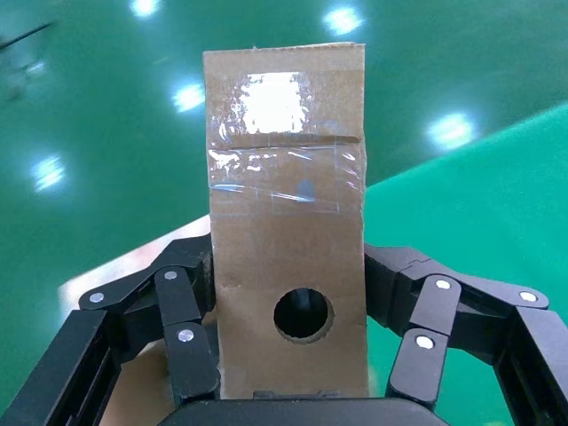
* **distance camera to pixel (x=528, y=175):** 0.600 m.
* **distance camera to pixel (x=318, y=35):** 0.706 m.
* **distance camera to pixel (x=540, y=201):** 0.589 m.
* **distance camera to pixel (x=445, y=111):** 0.643 m.
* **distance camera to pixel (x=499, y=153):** 0.612 m.
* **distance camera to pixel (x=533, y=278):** 0.567 m.
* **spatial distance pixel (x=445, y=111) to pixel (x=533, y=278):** 0.280 m.
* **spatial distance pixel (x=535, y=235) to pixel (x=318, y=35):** 0.478 m.
